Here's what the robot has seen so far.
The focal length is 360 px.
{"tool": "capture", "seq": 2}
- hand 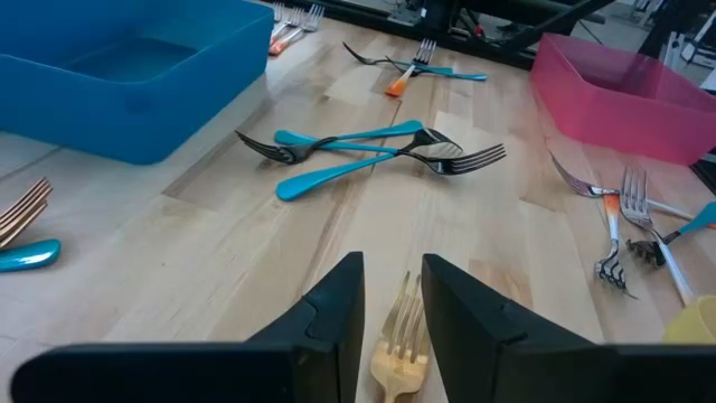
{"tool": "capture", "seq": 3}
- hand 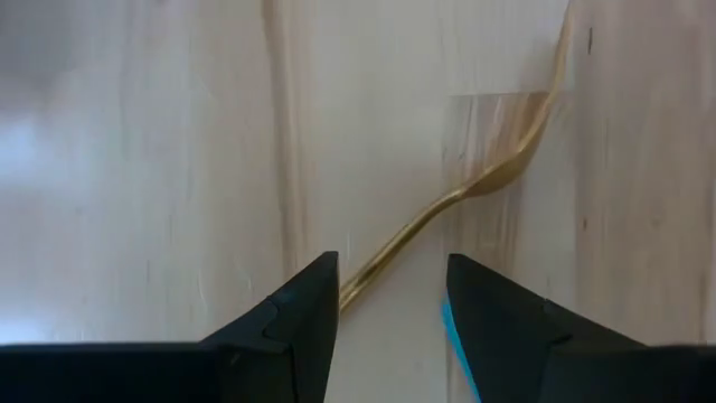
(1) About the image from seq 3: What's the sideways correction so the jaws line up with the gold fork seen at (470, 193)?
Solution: 3 centimeters to the right
